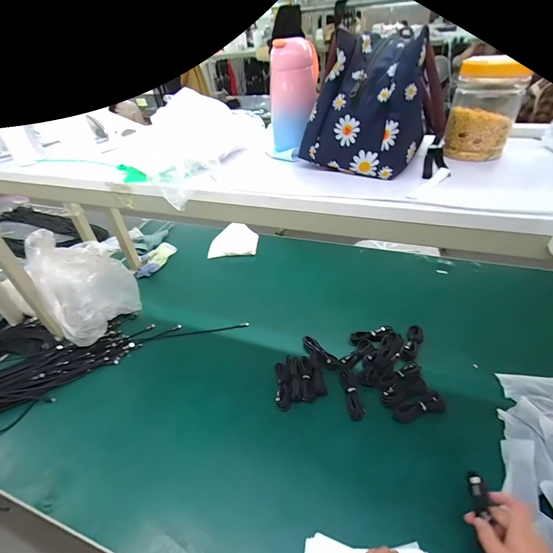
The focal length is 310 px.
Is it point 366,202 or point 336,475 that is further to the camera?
point 336,475

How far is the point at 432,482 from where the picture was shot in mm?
579

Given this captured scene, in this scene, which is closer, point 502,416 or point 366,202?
point 366,202

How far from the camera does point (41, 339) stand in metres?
0.877

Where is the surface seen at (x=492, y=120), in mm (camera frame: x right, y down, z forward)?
(285, -205, 406)

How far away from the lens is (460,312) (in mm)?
788

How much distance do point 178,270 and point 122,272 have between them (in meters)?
0.265

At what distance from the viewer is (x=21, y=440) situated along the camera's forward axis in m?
0.671

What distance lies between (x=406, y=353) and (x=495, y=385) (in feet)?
0.639

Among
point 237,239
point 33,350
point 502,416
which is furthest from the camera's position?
point 237,239

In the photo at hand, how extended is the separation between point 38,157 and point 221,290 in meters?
0.571

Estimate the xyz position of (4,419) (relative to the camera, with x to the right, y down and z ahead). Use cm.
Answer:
(-61.0, 32.0, 69.2)

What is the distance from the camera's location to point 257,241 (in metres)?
1.159

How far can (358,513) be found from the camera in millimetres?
564

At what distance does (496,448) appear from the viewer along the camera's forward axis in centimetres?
60.2

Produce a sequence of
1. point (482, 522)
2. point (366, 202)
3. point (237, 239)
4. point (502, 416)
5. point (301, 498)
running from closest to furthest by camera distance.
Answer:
point (366, 202) → point (482, 522) → point (301, 498) → point (502, 416) → point (237, 239)

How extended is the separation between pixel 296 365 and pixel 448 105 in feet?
1.915

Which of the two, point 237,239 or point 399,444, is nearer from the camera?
point 399,444

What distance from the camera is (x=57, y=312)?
0.743 m

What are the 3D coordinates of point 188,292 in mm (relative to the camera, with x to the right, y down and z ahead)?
(-292, 54, 1021)

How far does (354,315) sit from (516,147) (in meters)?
0.551

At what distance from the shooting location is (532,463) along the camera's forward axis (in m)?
0.546

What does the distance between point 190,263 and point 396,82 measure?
36.52 inches
